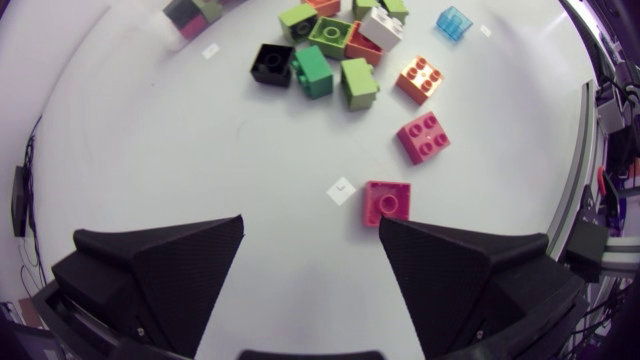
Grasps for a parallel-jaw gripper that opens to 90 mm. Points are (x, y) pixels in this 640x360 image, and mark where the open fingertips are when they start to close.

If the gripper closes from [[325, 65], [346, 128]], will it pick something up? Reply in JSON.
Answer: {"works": false, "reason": "blocked"}

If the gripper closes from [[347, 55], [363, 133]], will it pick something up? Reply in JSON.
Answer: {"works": true}

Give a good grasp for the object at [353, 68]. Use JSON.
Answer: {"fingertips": [[346, 57], [370, 129]]}

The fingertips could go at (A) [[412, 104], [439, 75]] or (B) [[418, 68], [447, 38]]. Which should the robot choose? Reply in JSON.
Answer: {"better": "A", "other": "finger_hits_object"}

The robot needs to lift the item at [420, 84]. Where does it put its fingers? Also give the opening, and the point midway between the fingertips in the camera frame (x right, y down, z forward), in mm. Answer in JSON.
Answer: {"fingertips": [[400, 106], [433, 62]], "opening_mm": 66, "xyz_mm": [98, -73, 180]}

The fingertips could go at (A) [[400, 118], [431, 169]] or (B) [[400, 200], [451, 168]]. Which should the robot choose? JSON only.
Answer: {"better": "A", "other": "misses"}

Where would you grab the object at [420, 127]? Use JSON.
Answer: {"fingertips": [[396, 154], [443, 125]]}

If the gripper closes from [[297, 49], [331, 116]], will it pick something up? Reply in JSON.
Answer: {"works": false, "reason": "blocked"}

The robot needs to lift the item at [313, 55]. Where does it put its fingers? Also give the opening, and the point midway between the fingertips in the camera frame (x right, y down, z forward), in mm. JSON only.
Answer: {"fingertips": [[312, 45], [320, 119]], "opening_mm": 76, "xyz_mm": [5, -72, 185]}

